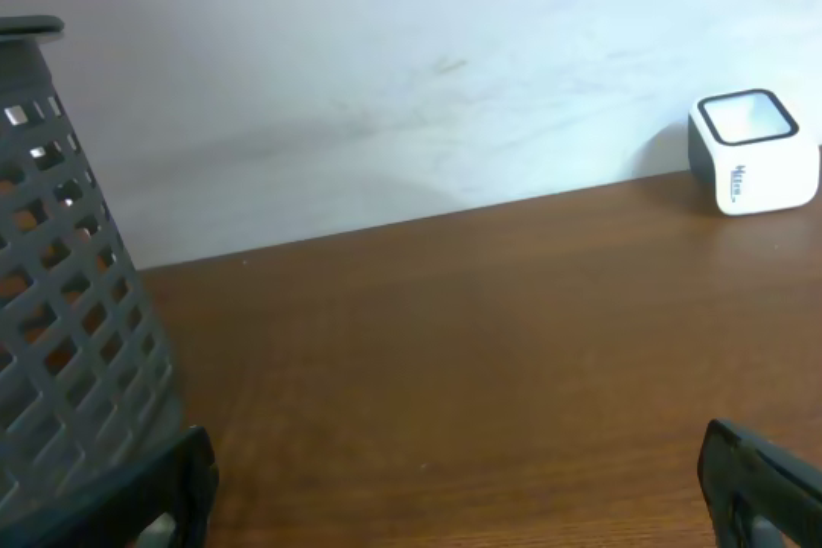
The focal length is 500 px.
| sideways alignment to the grey slotted basket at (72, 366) | Left: 221 mm. |
| the grey slotted basket depth along approach from the jaw tips | 156 mm. |
